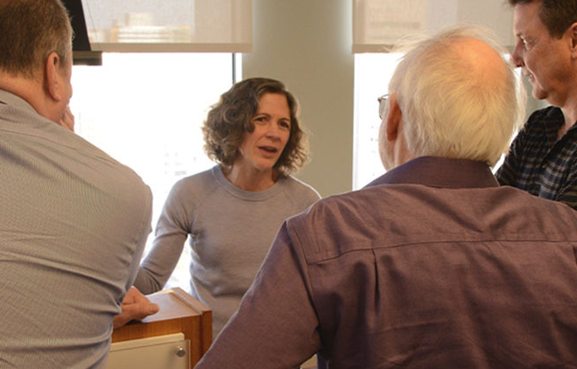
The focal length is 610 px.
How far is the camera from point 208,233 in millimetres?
2170

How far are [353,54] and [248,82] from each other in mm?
1002

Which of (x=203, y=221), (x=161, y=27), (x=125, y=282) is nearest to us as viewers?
(x=125, y=282)

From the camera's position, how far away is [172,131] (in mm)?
3022

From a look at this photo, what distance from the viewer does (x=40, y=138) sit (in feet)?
3.24

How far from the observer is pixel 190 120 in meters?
3.06

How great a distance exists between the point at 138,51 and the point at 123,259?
5.90 ft

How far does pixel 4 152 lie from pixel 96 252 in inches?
8.6

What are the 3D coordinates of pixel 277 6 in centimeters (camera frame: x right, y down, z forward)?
(-6, -89, 302)

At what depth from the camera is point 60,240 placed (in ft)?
3.13

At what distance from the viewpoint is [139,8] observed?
268cm

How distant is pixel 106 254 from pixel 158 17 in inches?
75.9

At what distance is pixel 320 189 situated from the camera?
3263mm

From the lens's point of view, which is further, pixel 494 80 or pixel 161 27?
pixel 161 27

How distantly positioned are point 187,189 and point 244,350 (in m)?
1.38

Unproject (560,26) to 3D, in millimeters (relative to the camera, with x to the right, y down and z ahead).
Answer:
(709, -414, 1635)

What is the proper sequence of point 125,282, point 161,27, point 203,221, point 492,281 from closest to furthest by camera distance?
point 492,281 → point 125,282 → point 203,221 → point 161,27

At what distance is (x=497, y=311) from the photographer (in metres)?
0.92

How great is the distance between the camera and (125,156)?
292 cm

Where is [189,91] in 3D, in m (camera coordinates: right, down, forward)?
(-0.50, -0.47, 3.04)

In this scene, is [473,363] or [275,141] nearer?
[473,363]

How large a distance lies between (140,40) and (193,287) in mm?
1155
